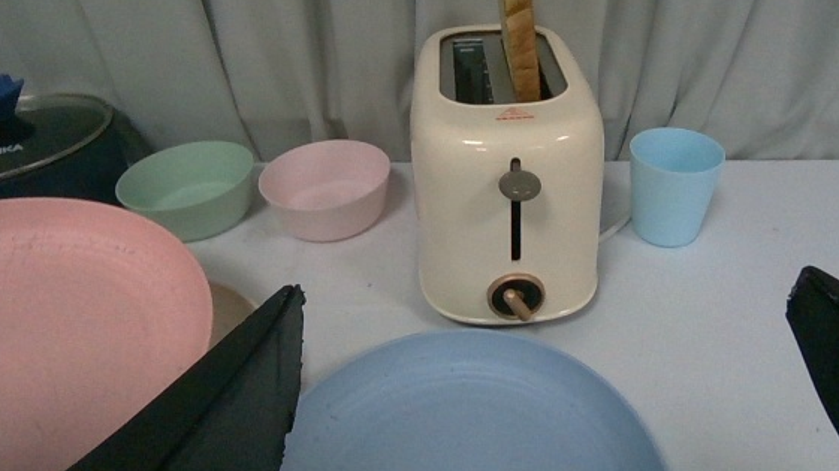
the light blue cup at (672, 177) offset left or right of the fingertips	14.4 centimetres right
the blue plate at (446, 417) offset left or right of the fingertips	2.6 centimetres left
the pink plate at (103, 298) offset left or right of the fingertips	23.9 centimetres left
fingertip-to-toaster at (509, 171) distance	25.5 centimetres
